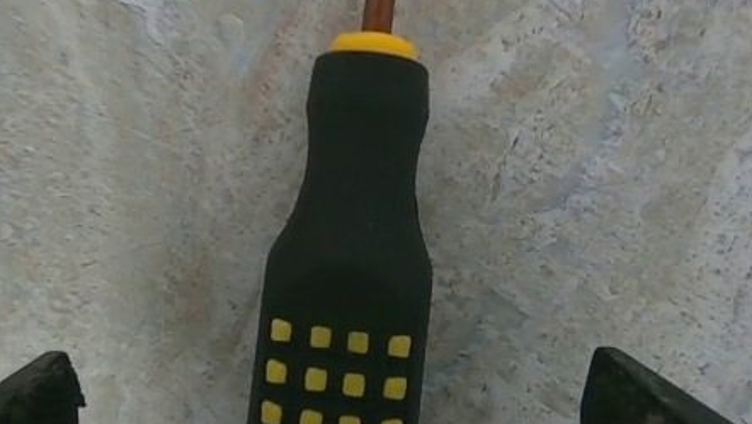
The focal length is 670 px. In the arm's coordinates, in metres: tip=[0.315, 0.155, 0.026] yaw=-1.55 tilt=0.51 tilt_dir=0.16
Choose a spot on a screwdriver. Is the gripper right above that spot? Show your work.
Screwdriver: pixel (346, 297)
Spot straight below the gripper: (331, 387)
Gap right in the picture: about 0.002 m
Gap up in the picture: about 0.014 m
Picture right, in the arm's axes = (cos(yaw), sin(yaw)) = (cos(-1.55), sin(-1.55)) = (0.021, -1.000)
Picture up, in the arm's axes = (-sin(yaw), cos(yaw)) = (1.000, 0.021)
Move = gap right * picture right + gap up * picture up = 0.002 * (0.021, -1.000) + 0.014 * (1.000, 0.021) = (0.014, -0.002) m
Target = tip + move = (0.315, 0.155) + (0.014, -0.002) = (0.329, 0.153) m
Distance to move = sqrt(0.014^2 + (-0.002)^2) = 0.014 m
Lined up (within 0.02 m)? 0.014 < 0.02, so yes
